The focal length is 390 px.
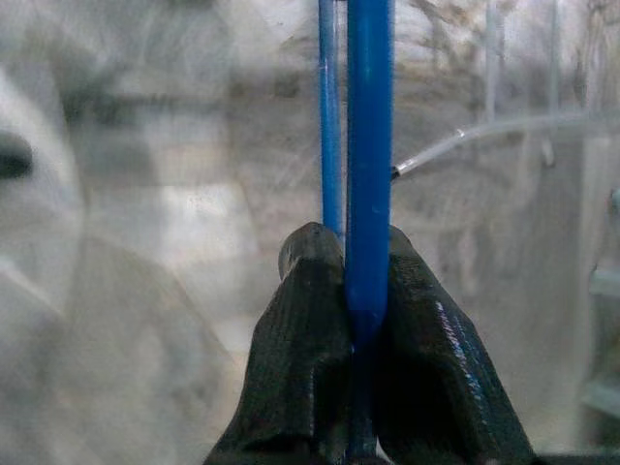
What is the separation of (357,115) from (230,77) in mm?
721

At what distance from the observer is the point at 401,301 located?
6.3cm

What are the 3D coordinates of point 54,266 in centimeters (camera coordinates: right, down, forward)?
(-41.7, 6.4, 64.1)

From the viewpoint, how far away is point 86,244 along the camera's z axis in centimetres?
65.5

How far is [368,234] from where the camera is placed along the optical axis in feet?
0.200

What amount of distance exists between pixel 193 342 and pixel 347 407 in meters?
0.753

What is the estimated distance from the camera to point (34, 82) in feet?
1.967

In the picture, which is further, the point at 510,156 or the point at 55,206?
the point at 510,156

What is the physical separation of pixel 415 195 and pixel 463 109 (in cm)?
24.8

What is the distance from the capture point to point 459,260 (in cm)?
101.2

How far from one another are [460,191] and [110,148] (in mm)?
782

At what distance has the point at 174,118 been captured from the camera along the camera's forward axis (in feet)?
2.260

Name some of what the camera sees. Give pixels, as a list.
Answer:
- hanger (368, 145)

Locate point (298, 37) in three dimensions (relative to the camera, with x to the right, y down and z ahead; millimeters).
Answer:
(-21, -367, 757)

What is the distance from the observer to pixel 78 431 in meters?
0.686

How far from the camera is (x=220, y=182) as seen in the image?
2.413ft

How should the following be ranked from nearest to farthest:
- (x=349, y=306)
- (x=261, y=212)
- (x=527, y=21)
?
(x=349, y=306)
(x=261, y=212)
(x=527, y=21)

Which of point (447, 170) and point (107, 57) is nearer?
point (107, 57)
